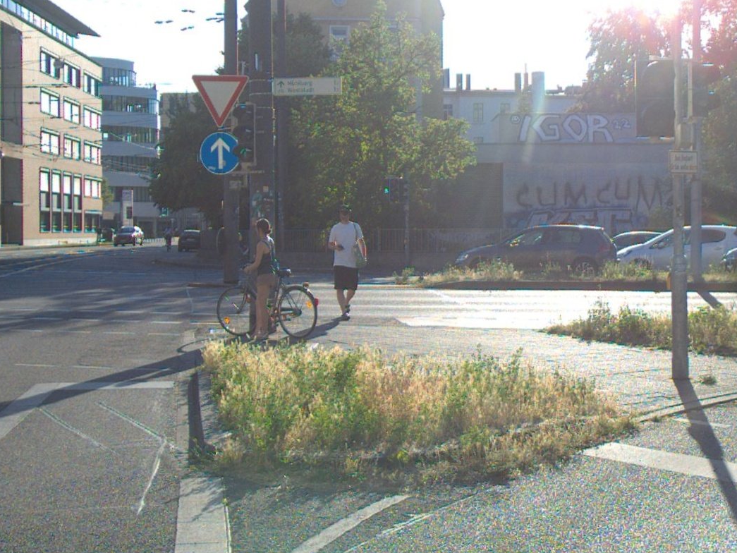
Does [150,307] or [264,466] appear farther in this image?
[150,307]

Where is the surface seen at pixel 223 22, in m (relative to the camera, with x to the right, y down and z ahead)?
(-3.65, -6.09, 28.75)

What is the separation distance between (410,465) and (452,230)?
1784 inches

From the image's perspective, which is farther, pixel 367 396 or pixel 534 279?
pixel 534 279

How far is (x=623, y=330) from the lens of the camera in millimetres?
15360

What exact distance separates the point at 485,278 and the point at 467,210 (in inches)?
1229

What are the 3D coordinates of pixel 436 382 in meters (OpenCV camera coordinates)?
(0.61, 0.89, 10.09)

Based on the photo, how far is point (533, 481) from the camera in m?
7.06

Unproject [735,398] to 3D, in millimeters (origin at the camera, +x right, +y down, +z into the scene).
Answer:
(3296, 1051, 10065)

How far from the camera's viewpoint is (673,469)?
7.36 m

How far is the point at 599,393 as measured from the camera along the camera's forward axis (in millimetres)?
9557

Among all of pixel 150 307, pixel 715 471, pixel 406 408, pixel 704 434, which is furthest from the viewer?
pixel 150 307

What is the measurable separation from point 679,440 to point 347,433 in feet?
8.06

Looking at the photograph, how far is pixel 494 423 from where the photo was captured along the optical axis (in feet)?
27.2

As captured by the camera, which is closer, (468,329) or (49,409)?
(49,409)

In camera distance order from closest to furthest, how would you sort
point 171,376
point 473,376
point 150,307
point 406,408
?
point 406,408 → point 473,376 → point 171,376 → point 150,307

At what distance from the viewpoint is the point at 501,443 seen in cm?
768

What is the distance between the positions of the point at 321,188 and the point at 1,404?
32941 mm

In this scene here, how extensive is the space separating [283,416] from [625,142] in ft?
152

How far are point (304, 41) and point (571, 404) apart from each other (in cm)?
4382

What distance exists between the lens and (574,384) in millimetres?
9817

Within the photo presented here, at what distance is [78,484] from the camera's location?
23.5 feet

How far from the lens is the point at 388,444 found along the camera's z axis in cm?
763
